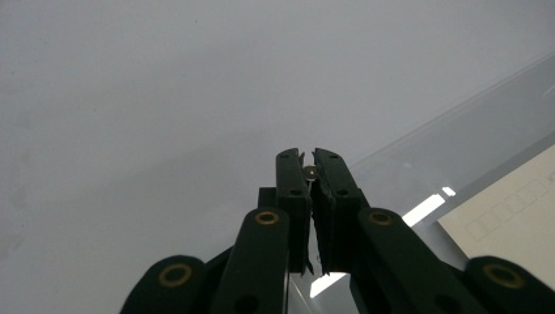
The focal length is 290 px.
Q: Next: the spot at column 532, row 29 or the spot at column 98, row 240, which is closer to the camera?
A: spot at column 98, row 240
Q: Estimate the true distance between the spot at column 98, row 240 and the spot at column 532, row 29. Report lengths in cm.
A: 34.2
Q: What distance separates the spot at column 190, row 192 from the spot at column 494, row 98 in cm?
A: 21.2
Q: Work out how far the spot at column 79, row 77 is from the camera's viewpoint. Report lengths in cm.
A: 17.2
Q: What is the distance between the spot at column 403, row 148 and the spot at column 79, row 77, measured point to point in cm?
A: 20.4
